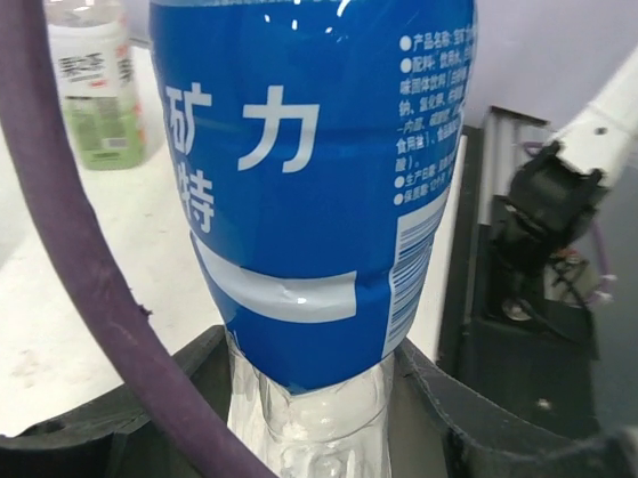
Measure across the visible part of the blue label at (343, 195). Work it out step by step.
Actual size ≈ 4.8 cm
Endpoints: (180, 195), (446, 195)
Size in the image = 446 − 180 = 266 px
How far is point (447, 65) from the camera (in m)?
0.07
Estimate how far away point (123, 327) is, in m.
0.07
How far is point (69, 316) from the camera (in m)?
0.46
